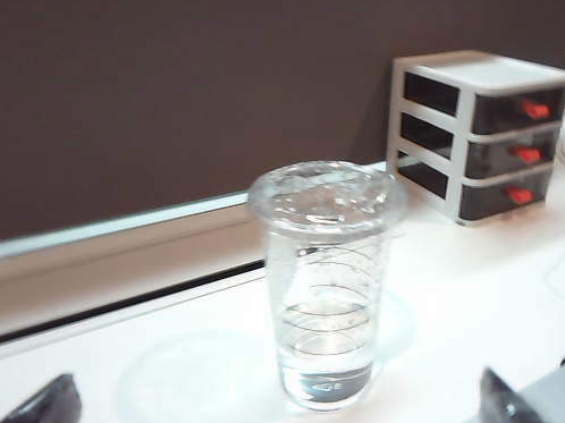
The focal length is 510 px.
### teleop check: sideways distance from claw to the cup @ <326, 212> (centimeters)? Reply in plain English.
The lateral move that lines the hand up with the cup @ <326, 212> is 0.7 cm right.

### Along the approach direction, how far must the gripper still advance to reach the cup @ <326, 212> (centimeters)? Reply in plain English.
Ignoring sideways offset, the cup @ <326, 212> is ahead of the fingertips along the approach axis by 17.7 cm.

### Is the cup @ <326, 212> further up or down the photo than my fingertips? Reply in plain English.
In the photo, the cup @ <326, 212> appears further up.

